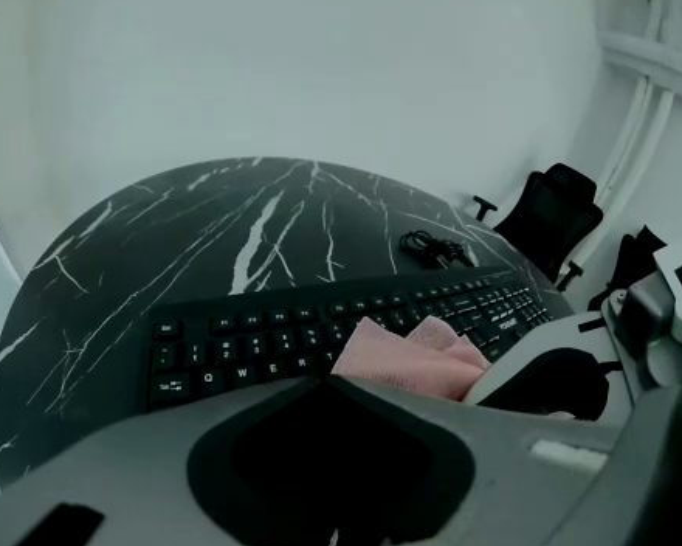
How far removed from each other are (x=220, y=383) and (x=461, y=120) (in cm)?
118.2

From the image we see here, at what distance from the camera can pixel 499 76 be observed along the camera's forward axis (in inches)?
29.11

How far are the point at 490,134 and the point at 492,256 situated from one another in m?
0.949

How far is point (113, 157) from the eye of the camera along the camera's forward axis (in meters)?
0.531

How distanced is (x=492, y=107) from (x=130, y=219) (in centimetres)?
134.2

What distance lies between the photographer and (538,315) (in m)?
0.259

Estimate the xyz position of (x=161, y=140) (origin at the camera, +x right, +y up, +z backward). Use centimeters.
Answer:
(-57.7, 42.5, -56.7)

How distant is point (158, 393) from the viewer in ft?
0.333

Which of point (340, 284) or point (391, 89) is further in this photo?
point (391, 89)

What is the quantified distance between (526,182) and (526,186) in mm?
85

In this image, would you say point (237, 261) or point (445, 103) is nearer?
point (237, 261)

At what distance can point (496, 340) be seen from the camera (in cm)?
20.9

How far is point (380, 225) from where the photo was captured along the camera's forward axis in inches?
14.55

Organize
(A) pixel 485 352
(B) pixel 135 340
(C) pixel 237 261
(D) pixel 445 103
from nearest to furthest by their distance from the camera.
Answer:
(B) pixel 135 340
(A) pixel 485 352
(C) pixel 237 261
(D) pixel 445 103

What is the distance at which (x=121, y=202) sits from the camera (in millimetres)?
245

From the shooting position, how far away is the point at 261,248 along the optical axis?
0.825 ft

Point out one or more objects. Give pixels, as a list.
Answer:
- coiled black cable [439, 247]

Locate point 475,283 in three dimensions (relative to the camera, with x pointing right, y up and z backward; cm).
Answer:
(16.1, -1.4, -26.4)
